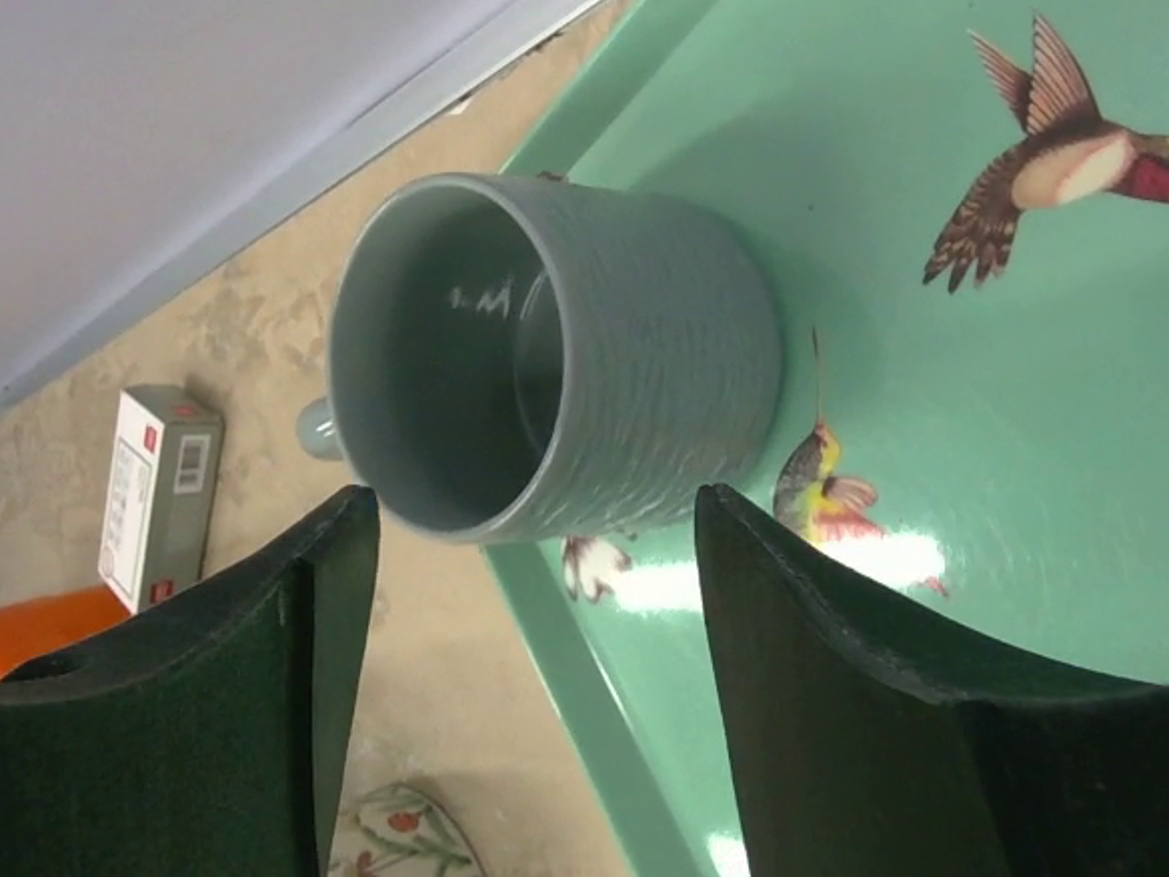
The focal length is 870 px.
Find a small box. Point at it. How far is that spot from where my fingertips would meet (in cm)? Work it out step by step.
Where the fingertips would meet: pixel (535, 499), depth ≈ 15.0 cm
Small box: pixel (159, 497), depth ≈ 44.6 cm
Forward = object depth − fingertip depth = 44.6 − 15.0 = 29.6 cm
Right of the fingertips ≈ -19.7 cm
Down from the fingertips ≈ 2.9 cm
Total distance = √(forward² + right² + down²) = √(29.6² + (-19.7)² + 2.9²) = 35.7 cm
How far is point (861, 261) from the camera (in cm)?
22.7
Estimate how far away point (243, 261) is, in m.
0.442
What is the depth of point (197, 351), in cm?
47.8
